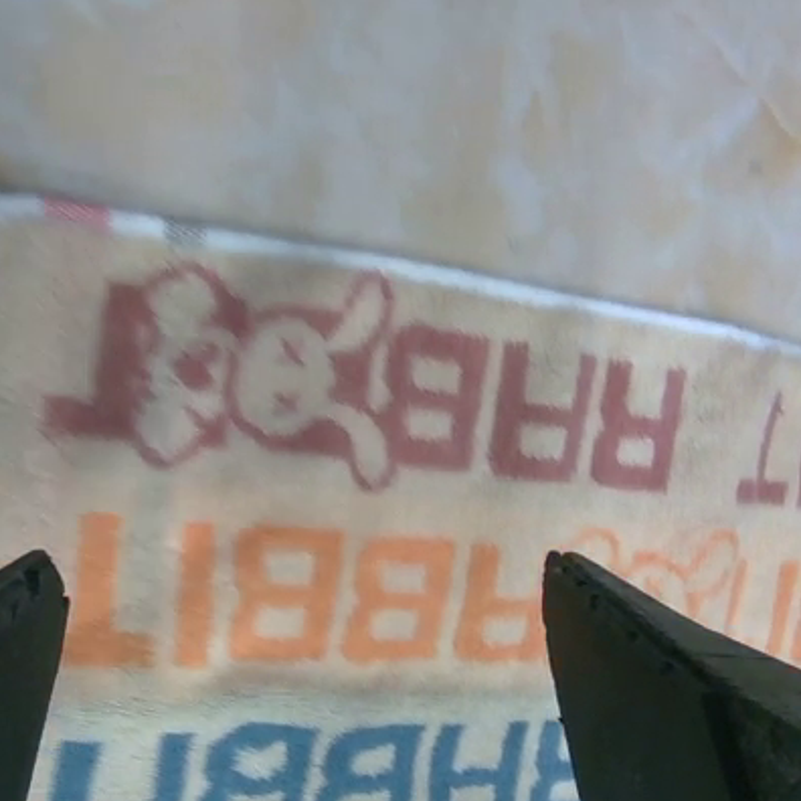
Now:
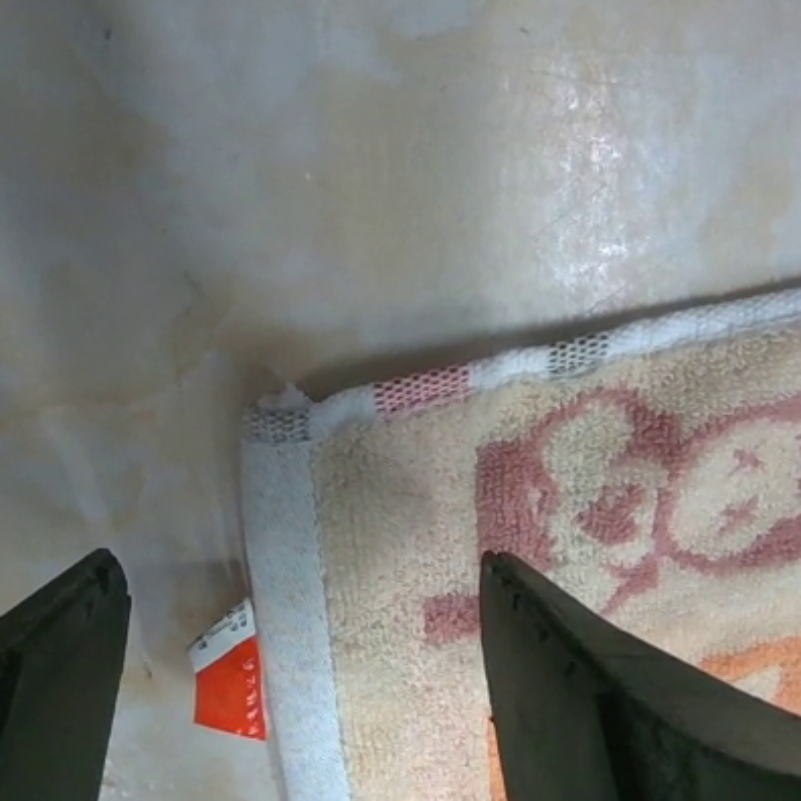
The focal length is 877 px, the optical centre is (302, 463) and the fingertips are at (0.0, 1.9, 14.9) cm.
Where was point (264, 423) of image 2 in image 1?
out of view
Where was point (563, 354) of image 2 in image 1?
[176, 231]
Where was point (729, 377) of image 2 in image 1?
[279, 281]
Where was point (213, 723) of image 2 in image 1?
out of view
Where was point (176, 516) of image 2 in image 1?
out of view
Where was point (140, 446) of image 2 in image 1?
out of view
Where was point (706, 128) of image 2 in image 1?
[282, 126]
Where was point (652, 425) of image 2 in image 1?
[228, 303]
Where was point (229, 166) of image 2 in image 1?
out of view
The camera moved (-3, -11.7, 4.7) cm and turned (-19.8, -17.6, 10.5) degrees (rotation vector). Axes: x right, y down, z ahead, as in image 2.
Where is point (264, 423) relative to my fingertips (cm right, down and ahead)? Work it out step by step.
Same point in image 1: out of view, so can't triangulate
Depth ≈ 15.0 cm
Right of the camera = (x - centre x) · depth / focal length = (264 - 302) · 15.0 / 877 = -0.6 cm
Down from the camera = (y - centre y) · depth / focal length = (423 - 463) · 15.0 / 877 = -0.7 cm
Offset = (right, down, depth) - fingertips = (-0.6, -0.7, 15.0) - (0.0, 1.9, 14.9) = (-0.6, -2.6, 0.1) cm
Between the fingers? no
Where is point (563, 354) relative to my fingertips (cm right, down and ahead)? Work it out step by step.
Same point in image 1: (176, 231)
Lens distortion: small
Without the rotation = (176, 231) rotated by (19.8, 17.6, -10.5) degrees = (372, -133)
Disparity in y = -133 - 354 = -487 px
Pixels from centre = -133 - 463 = -596 px
Depth = (focal length · move down - pixels from centre · move ahead) / disparity = (877 · (-11.7) - (-596) · 4.7) / (-487) = (-10260.9 - (-2801.2)) / (-487) = -7459.7 / (-487) = 15.3 cm
Right of the camera = (x - centre x) · depth / focal length = (563 - 302) · 15.3 / 877 = 4.6 cm
Down from the camera = (y - centre y) · depth / focal length = (354 - 463) · 15.3 / 877 = -1.9 cm
Offset = (right, down, depth) - fingertips = (4.6, -1.9, 15.3) - (0.0, 1.9, 14.9) = (4.6, -3.8, 0.4) cm
Between the fingers? no
